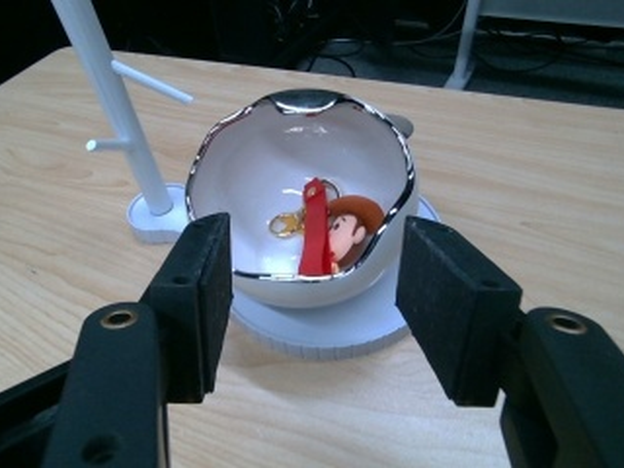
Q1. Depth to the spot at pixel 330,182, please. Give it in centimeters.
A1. 30.7 centimeters

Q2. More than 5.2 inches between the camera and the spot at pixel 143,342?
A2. nope

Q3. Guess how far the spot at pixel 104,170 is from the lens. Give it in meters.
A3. 0.406 meters

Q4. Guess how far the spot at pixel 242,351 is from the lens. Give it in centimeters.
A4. 26.6 centimeters

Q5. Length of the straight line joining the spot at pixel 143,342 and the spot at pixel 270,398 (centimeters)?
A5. 20.2 centimeters

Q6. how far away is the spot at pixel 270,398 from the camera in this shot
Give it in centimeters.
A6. 24.6 centimeters

